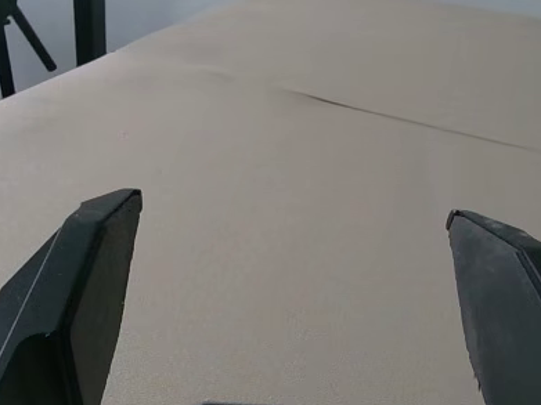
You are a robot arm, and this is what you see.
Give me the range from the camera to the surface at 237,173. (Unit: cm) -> 33.5 cm
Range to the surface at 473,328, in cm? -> 10.6 cm
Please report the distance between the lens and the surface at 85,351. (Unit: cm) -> 8.5 cm
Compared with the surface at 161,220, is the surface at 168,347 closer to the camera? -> yes
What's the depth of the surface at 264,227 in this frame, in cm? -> 29.0 cm
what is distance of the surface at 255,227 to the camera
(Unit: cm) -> 28.9 cm
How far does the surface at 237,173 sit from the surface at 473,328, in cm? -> 24.1 cm
